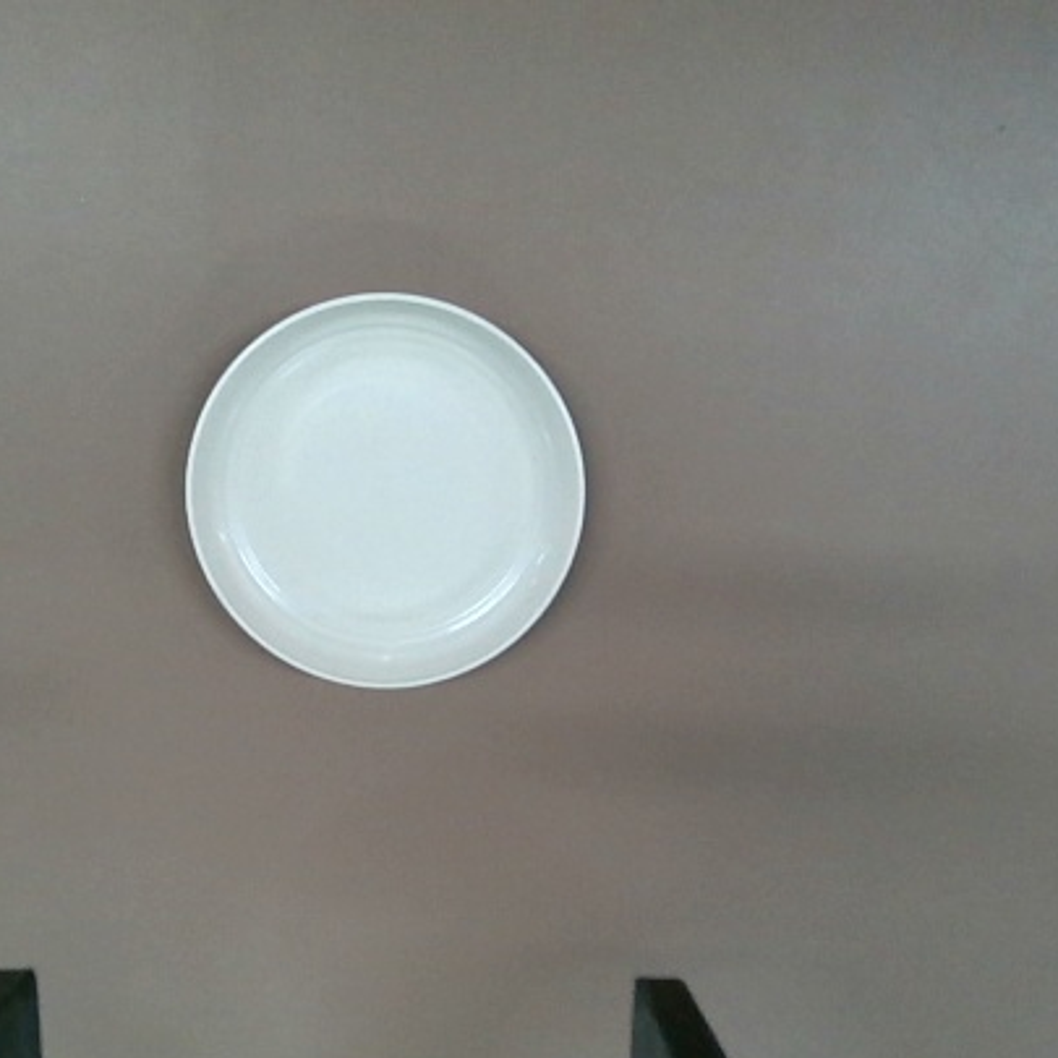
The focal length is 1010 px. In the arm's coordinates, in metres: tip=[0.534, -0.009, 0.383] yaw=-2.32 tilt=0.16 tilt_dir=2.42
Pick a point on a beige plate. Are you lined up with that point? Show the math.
Beige plate: at (385, 492)
Where the gripper would land: (379, 545)
Gap right in the picture ≈ 0.003 m
Gap up in the picture ≈ 0.027 m
Picture right, in the arm's axes = (cos(yaw), sin(yaw)) = (cos(-2.32), sin(-2.32)) = (-0.681, -0.732)
Picture up, in the arm's axes = (-sin(yaw), cos(yaw)) = (0.732, -0.681)
Move = gap right · picture right + gap up · picture up = 0.003 · (-0.681, -0.732) + 0.027 · (0.732, -0.681) = (0.018, -0.021) m
New position = tip + move = (0.534, -0.009) + (0.018, -0.021) = (0.552, -0.030) m
Length of the move = √(0.018² + (-0.021)²) = 0.028 m
Lined up (within 0.02 m)? 0.028 ≥ 0.02, so no
